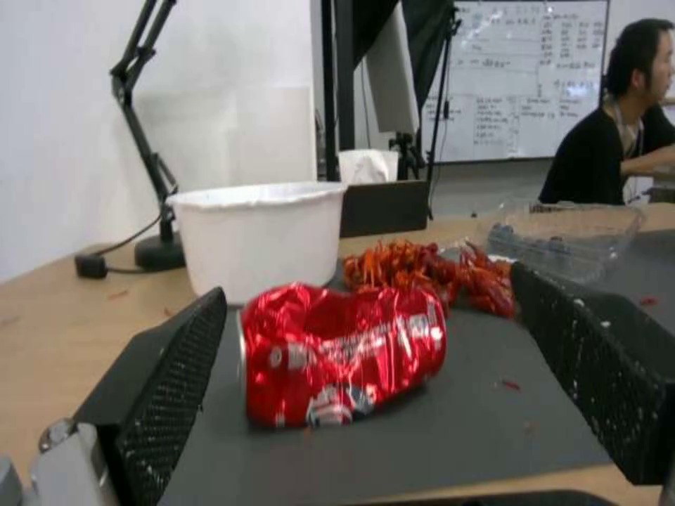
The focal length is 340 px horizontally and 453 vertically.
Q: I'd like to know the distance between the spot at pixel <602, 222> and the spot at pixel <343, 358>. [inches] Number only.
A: 18.5
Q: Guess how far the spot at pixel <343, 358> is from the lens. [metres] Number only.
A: 0.212
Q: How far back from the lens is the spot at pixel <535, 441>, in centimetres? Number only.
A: 18.4
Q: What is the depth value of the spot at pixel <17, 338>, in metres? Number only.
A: 0.351
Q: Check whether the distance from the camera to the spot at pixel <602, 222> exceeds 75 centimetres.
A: no
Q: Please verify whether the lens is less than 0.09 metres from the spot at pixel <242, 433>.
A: no
